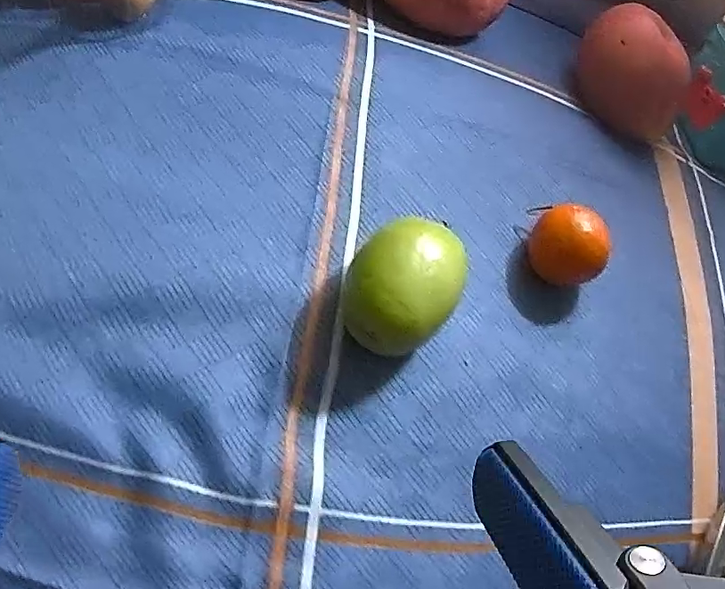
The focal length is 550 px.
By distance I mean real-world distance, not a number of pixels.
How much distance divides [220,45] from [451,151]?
114 millimetres

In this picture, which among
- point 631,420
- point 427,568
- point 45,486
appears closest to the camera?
point 45,486

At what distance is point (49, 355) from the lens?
15.0 cm

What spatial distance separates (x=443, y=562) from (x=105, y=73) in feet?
0.76

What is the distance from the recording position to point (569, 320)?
0.23 m

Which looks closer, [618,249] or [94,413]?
[94,413]

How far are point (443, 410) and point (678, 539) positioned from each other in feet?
0.47

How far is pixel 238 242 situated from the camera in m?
0.19

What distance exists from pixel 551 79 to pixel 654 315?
0.479ft

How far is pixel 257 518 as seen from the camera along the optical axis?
15.5 centimetres

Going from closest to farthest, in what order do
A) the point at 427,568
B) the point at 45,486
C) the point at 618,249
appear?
the point at 45,486 < the point at 427,568 < the point at 618,249

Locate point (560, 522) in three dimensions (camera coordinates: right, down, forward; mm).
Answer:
(36, 39, 86)

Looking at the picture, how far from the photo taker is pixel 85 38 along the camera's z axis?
201 millimetres

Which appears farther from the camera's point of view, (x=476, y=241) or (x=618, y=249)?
(x=618, y=249)

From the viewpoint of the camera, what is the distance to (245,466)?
16.0 centimetres

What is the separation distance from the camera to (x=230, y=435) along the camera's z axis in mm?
161

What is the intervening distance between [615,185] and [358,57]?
0.501 feet

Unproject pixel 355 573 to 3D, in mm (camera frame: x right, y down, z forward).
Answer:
(2, 88, 158)

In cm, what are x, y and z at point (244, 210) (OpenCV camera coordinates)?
(-4.3, -3.1, 19.5)

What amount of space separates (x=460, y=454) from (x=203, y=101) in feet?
0.56

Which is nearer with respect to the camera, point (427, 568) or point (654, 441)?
point (427, 568)

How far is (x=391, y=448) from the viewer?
7.05 inches

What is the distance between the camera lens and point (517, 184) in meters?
0.25
